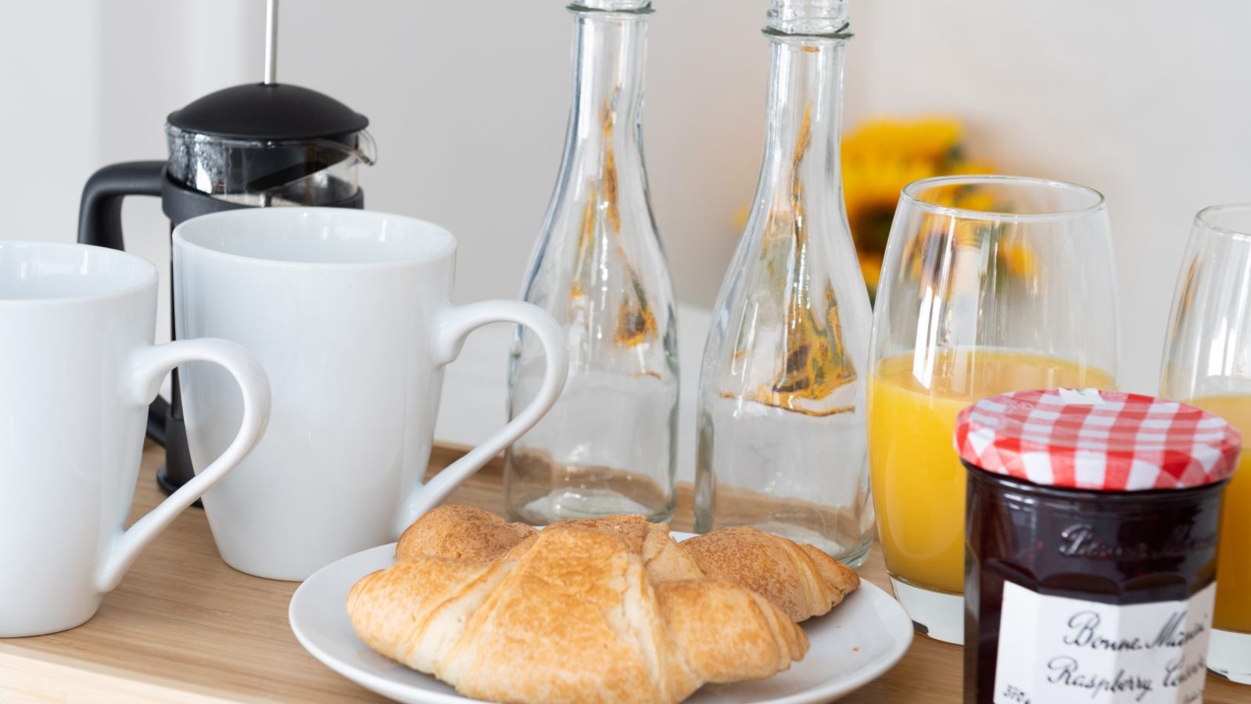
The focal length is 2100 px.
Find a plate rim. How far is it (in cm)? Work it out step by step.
Position in the image: (802, 697)
Opposite edges: (302, 647), (907, 651)
Size in pixels = √((907 − 302)² + (651 − 647)²) = 605 px
Physical size ≈ 16.4 cm
Depth = focal length × physical size ÷ size in pixels = 2100 × 16.4 ÷ 605 = 56.9 cm
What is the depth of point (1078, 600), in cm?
52.3
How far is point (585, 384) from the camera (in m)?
0.75
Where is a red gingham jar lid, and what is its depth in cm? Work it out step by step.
Position in the image: (1096, 439)
Opposite edges: (956, 431), (1236, 449)
Size in pixels = √((1236 − 956)² + (449 − 431)²) = 281 px
Physical size ≈ 7.0 cm
Depth = focal length × physical size ÷ size in pixels = 2100 × 7.0 ÷ 281 = 52.3 cm
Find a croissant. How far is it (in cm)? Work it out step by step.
Position in the image: (658, 554)
Opposite edges: (410, 527), (857, 580)
Size in pixels = √((857 − 410)² + (580 − 527)²) = 450 px
Physical size ≈ 13.2 cm
Depth = focal length × physical size ÷ size in pixels = 2100 × 13.2 ÷ 450 = 61.6 cm
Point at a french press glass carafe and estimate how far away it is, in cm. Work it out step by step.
Position in the image: (233, 177)
Opposite edges: (158, 477), (297, 87)
Size in pixels = √((297 − 158)² + (477 − 87)²) = 414 px
Physical size ≈ 14.1 cm
Depth = focal length × physical size ÷ size in pixels = 2100 × 14.1 ÷ 414 = 71.5 cm
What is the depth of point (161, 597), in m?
0.65
